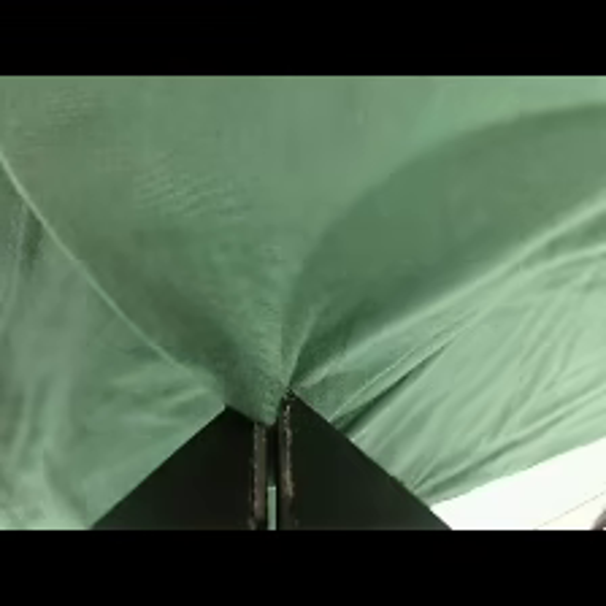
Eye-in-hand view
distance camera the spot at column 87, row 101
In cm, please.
16.3 cm.
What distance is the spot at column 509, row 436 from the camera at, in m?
0.440 m.
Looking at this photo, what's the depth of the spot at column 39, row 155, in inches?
6.5 in.
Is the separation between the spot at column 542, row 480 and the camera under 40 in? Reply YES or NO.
YES.
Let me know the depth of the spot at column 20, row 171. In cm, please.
16.5 cm.
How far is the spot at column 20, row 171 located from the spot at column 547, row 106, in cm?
20.0 cm.
